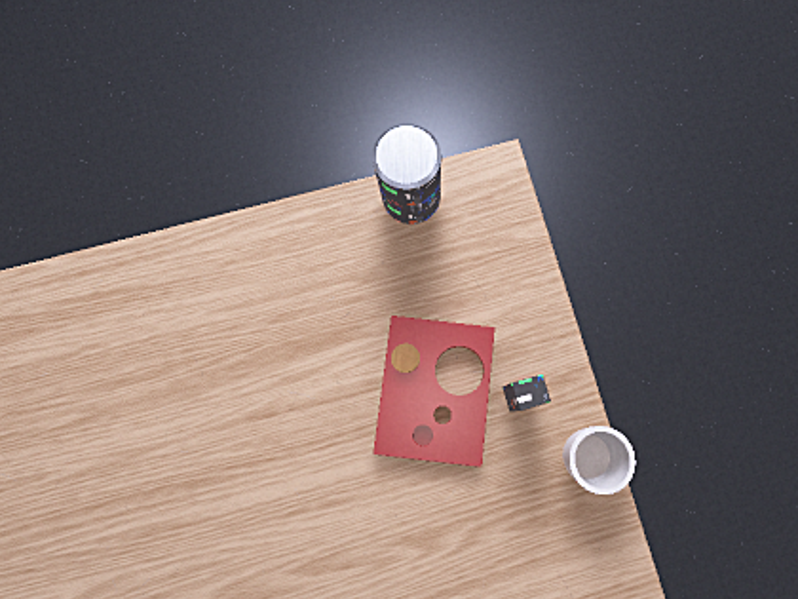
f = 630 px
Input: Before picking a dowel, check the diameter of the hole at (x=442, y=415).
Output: 0.02 m
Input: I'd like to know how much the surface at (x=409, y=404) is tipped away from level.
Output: 0°
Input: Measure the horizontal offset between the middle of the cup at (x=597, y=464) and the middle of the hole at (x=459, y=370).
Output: 0.16 m
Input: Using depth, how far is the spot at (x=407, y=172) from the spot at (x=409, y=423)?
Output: 0.26 m
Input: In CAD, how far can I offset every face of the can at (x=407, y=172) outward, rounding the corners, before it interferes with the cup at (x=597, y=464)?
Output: 0.27 m
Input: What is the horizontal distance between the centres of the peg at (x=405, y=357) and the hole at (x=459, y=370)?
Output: 0.06 m
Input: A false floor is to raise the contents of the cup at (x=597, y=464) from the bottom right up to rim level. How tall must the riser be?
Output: 0.06 m
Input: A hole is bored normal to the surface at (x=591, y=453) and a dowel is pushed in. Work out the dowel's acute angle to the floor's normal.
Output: 0°
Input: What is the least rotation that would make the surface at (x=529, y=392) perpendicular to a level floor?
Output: 90°
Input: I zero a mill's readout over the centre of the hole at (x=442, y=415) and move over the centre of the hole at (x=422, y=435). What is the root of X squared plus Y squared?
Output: 0.03 m
